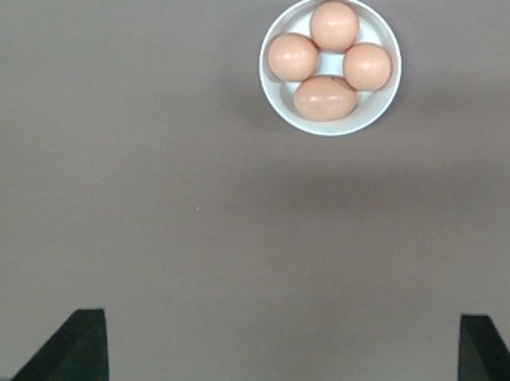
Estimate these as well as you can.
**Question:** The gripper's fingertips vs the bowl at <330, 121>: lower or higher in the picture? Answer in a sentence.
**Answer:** The gripper's fingertips are lower in the picture.

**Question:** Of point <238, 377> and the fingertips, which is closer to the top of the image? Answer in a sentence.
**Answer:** The fingertips are nearer the top of the image than point <238, 377>.

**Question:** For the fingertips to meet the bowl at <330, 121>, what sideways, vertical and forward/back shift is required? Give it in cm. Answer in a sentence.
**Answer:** That's 1.7 centimeters to the right, 0.6 centimeters up and 36.1 centimeters forward.

